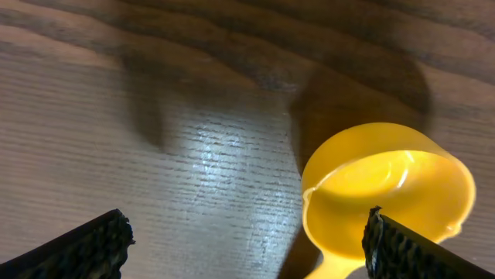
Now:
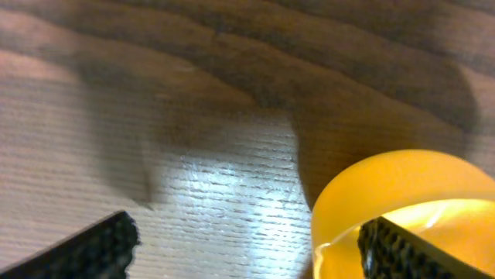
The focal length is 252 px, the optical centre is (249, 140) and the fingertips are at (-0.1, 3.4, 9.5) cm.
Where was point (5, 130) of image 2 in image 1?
[58, 107]
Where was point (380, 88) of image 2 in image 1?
[355, 77]
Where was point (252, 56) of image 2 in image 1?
[256, 50]
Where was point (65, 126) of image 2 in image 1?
[107, 104]
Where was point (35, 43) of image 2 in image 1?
[91, 38]
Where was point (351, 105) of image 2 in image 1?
[333, 89]
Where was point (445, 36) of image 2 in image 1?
[402, 37]
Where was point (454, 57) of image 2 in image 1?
[410, 54]
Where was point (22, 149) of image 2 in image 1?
[70, 122]
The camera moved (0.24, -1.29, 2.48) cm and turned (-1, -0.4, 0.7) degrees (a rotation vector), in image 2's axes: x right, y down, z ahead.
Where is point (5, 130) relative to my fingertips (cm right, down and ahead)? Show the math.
Same point in image 1: (58, 107)
Lens distortion: small
Corrected for the turn = (58, 107) rotated by (1, 0.4, -0.7) degrees = (60, 105)
Shift in x = 60 - 5 = 55 px
Pixels from centre = 60 - 249 = -189 px
Depth = (focal length · move right - pixels from centre · move ahead) / shift = (252 · 0.24 - (-189) · 2.48) / 55 = (60.48 - (-468.72)) / 55 = 529.2 / 55 = 9.6 cm
Right of the camera = (x - centre x) · depth / focal length = (5 - 249) · 9.6 / 252 = -9.3 cm
Down from the camera = (y - centre y) · depth / focal length = (130 - 140) · 9.6 / 252 = -0.4 cm
From the fingertips = (right, down, depth) - fingertips = (-9.3, -0.4, 9.6) - (-0.1, 3.4, 9.5) = (-9.2, -3.8, 0.1) cm
If I closed now, would that point be between the fingertips? no
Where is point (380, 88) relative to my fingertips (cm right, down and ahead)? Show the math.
Same point in image 1: (355, 77)
Lens distortion: small
Corrected for the turn = (355, 77) rotated by (1, 0.4, -0.7) degrees = (357, 71)
Shift in x = 357 - 380 = -23 px
Pixels from centre = 357 - 249 = 108 px
Depth = (focal length · move right - pixels from centre · move ahead) / shift = (252 · 0.24 - 108 · 2.48) / (-23) = (60.48 - 267.84) / (-23) = -207.36 / (-23) = 9.0 cm
Right of the camera = (x - centre x) · depth / focal length = (380 - 249) · 9.0 / 252 = 4.7 cm
Down from the camera = (y - centre y) · depth / focal length = (88 - 140) · 9.0 / 252 = -1.9 cm
From the fingertips = (right, down, depth) - fingertips = (4.7, -1.9, 9.0) - (-0.1, 3.4, 9.5) = (4.8, -5.3, -0.5) cm
If I closed now, would that point be between the fingertips? no
